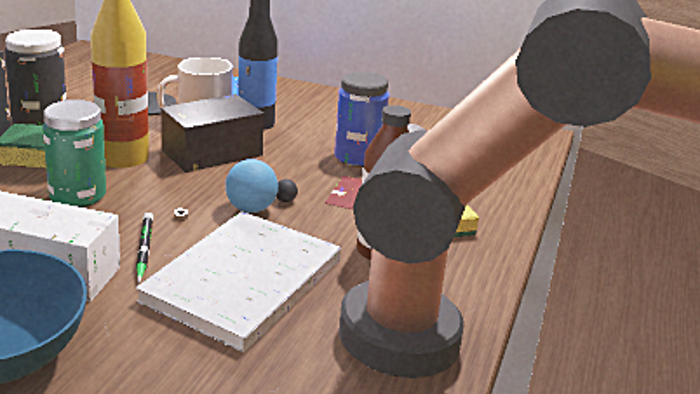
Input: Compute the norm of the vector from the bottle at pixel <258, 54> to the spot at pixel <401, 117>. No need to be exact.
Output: ~0.38 metres
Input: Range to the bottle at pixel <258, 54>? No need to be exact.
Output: ~1.16 metres
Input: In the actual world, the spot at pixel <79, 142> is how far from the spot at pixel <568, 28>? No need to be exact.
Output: ~0.59 metres
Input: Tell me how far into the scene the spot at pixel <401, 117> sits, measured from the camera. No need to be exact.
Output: ~0.85 metres
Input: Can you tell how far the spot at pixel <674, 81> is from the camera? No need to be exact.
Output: ~0.61 metres
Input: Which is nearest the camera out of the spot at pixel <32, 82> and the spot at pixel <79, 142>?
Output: The spot at pixel <79, 142>
